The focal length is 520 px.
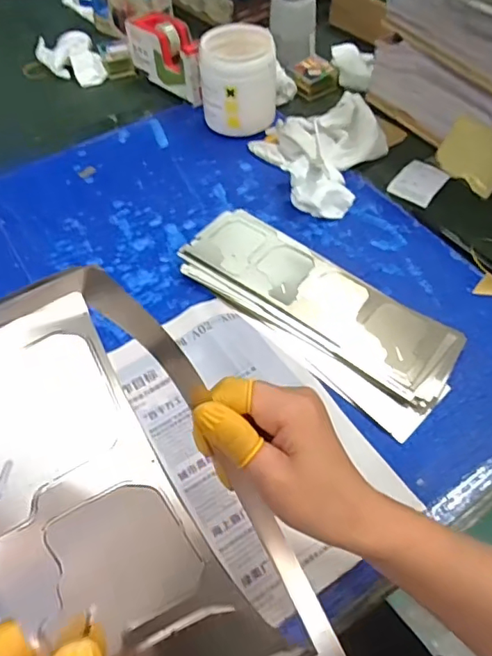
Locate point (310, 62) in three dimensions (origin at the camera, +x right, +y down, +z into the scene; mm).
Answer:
(92, -378, 741)

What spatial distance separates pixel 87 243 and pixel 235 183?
190 mm

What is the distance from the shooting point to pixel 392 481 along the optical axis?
16.57 inches

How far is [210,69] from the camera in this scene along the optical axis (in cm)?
63.7

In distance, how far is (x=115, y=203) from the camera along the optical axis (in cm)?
62.1

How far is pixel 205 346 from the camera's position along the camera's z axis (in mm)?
496

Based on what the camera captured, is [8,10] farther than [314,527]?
Yes

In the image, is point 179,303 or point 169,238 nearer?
point 179,303

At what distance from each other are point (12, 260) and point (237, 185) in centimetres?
27.2

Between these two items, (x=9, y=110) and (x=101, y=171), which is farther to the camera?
(x=9, y=110)

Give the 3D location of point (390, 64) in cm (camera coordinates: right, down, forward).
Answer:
(18.3, -33.4, 66.0)

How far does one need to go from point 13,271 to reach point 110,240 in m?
0.107

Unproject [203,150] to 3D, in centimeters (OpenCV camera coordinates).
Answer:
(-5.4, -23.0, 67.4)

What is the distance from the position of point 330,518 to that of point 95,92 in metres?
0.714

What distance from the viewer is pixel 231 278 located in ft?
1.742

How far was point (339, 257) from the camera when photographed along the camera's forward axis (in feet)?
1.822

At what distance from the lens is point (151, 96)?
753 millimetres

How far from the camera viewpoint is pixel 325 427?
0.955 feet

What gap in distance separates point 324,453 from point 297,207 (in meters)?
0.379

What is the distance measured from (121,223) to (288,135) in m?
0.230

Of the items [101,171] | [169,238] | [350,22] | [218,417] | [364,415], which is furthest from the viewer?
[350,22]

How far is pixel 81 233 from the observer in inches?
23.43

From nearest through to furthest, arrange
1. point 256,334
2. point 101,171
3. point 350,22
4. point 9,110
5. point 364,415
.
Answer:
point 364,415
point 256,334
point 101,171
point 9,110
point 350,22
